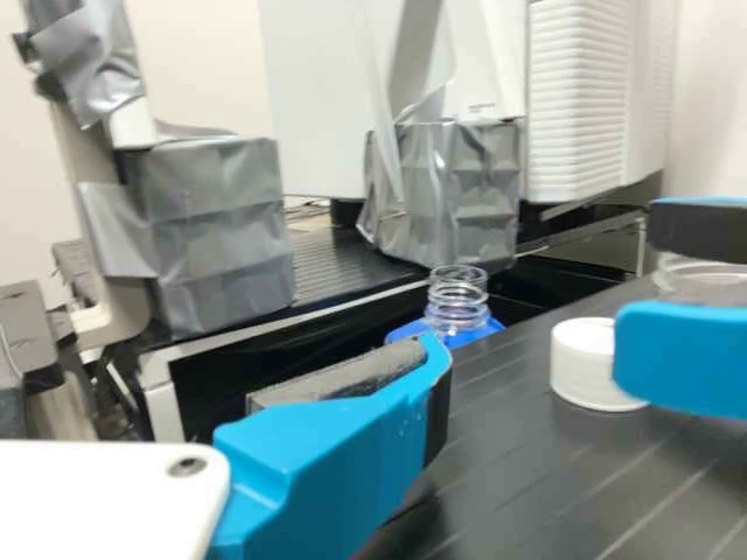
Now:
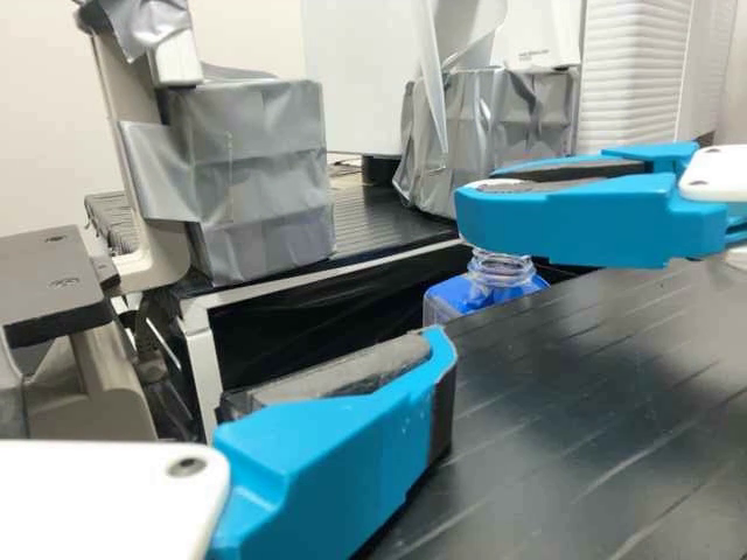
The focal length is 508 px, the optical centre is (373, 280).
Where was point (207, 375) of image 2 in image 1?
[167, 428]
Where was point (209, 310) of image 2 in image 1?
[170, 363]
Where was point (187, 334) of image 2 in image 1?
[146, 388]
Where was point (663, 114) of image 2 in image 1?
[610, 158]
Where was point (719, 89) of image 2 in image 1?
[664, 130]
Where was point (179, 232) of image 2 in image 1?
[138, 287]
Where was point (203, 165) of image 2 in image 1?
[161, 222]
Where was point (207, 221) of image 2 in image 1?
[165, 276]
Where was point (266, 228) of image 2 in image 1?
[226, 280]
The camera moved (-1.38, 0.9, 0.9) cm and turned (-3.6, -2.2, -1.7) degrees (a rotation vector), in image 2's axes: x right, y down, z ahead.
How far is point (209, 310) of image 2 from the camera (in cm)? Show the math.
In image 1: (170, 363)
Lens distortion: small
Without the rotation = (170, 363) rotated by (3.6, 2.2, 1.7) degrees = (192, 324)
Disparity in x = 192 - 209 = -17 px
Pixels from centre = 192 - 373 = -181 px
Depth = (focal length * move right - pixels from centre * move ahead) / disparity = (508 * (-1.38) - (-181) * 0.9) / (-17) = (-701.04 - (-162.9)) / (-17) = -538.14 / (-17) = 31.7 cm
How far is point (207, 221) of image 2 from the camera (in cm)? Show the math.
In image 1: (165, 276)
Lens distortion: small
Without the rotation = (165, 276) rotated by (3.6, 2.2, 1.7) degrees = (188, 239)
Disparity in x = 188 - 207 = -19 px
Pixels from centre = 188 - 373 = -185 px
Depth = (focal length * move right - pixels from centre * move ahead) / disparity = (508 * (-1.38) - (-185) * 0.9) / (-19) = (-701.04 - (-166.5)) / (-19) = -534.54 / (-19) = 28.1 cm
